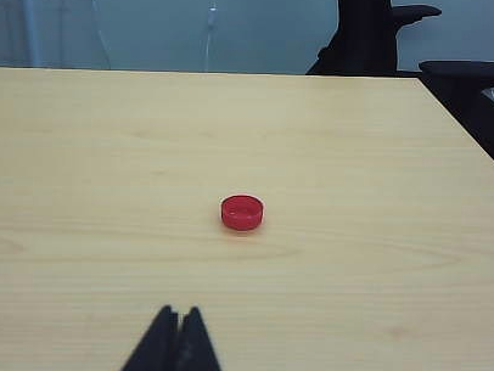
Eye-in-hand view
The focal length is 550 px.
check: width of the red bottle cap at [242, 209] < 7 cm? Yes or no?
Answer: yes
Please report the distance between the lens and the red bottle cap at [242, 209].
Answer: 420 mm
